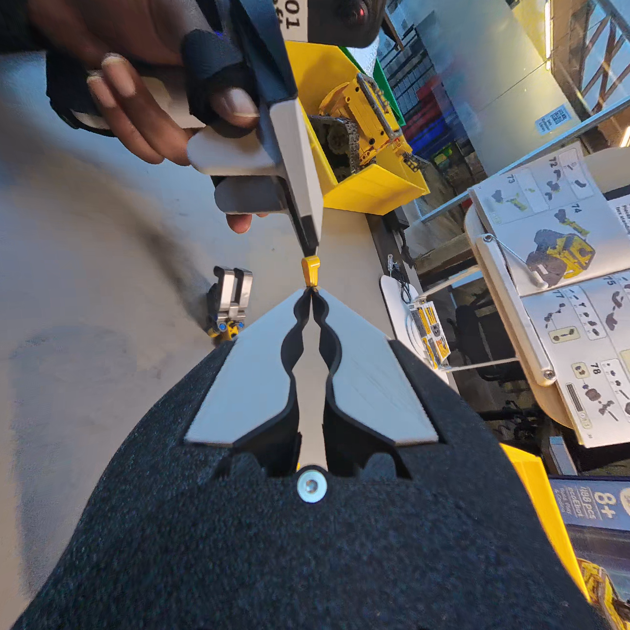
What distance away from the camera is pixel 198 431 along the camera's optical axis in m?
0.065

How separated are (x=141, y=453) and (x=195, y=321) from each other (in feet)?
0.489

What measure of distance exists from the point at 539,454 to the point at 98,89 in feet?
7.019

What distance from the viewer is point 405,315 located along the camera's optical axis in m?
0.480

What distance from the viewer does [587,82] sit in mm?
3135

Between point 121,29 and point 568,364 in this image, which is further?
point 568,364

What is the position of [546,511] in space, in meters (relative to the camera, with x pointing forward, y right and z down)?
(0.379, 0.333, 0.282)

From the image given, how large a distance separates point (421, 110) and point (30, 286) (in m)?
5.577

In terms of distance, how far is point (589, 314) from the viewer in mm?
324

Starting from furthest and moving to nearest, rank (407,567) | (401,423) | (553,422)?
(553,422), (401,423), (407,567)

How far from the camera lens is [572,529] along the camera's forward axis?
15.72 inches

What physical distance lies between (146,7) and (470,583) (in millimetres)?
227

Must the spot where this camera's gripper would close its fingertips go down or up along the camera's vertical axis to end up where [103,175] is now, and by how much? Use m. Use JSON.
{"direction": "up", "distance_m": 0.084}

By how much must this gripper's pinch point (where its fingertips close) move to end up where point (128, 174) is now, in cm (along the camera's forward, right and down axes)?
(4.8, -14.1, -9.2)

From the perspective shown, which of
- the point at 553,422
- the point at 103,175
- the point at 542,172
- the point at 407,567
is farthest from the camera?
the point at 553,422

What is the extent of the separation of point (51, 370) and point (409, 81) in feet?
19.609

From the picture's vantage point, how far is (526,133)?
3.305 meters

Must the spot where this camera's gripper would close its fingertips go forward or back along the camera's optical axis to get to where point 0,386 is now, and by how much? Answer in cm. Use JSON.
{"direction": "back", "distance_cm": 3.2}

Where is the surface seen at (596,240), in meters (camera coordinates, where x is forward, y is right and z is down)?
(0.329, 0.351, -0.093)

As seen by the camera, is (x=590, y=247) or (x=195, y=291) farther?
(x=590, y=247)

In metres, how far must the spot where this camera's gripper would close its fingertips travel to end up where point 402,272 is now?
0.449

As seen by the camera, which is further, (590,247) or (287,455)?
(590,247)

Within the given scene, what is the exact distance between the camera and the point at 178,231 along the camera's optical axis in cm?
21.4

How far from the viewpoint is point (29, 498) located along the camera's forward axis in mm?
116

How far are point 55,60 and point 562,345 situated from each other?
50.9 centimetres

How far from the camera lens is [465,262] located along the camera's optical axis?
1.887 m

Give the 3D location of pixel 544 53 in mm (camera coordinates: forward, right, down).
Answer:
(3315, 2874, -3282)
